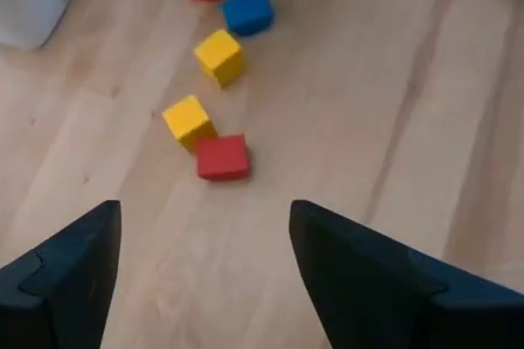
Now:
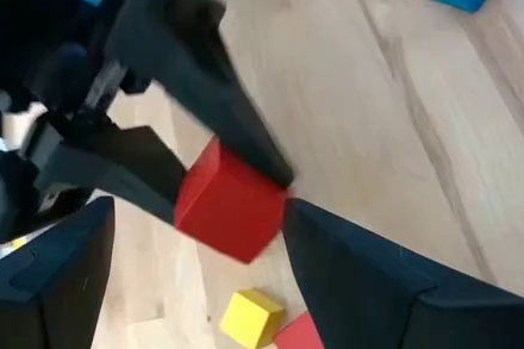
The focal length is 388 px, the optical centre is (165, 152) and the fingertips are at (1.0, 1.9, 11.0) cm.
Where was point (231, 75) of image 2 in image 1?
out of view
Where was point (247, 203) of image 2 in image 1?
out of view
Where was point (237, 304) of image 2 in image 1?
[188, 103]
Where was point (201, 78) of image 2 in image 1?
out of view
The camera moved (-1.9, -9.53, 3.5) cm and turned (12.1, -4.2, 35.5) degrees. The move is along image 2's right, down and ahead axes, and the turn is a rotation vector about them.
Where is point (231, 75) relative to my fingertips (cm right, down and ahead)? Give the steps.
Same point in image 1: out of view, so can't triangulate
Estimated depth ≈ 14.5 cm
Right of the camera = (x - centre x) * depth / focal length = (231 - 165) * 14.5 / 388 = 2.5 cm
Down from the camera = (y - centre y) * depth / focal length = (75 - 152) * 14.5 / 388 = -2.9 cm
Offset = (right, down, depth) - fingertips = (2.5, -2.9, 14.5) - (1.0, 1.9, 11.0) = (1.5, -4.8, 3.5) cm
Is that point where the fingertips would close? no
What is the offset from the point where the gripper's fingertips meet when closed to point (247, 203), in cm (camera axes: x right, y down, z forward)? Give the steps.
Same point in image 1: out of view, so can't triangulate
Estimated depth ≈ 12.3 cm
Right of the camera = (x - centre x) * depth / focal length = (247 - 165) * 12.3 / 388 = 2.6 cm
Down from the camera = (y - centre y) * depth / focal length = (203 - 152) * 12.3 / 388 = 1.6 cm
Offset = (right, down, depth) - fingertips = (2.6, 1.6, 12.3) - (1.0, 1.9, 11.0) = (1.6, -0.3, 1.3) cm
Is that point where the fingertips would close? maybe
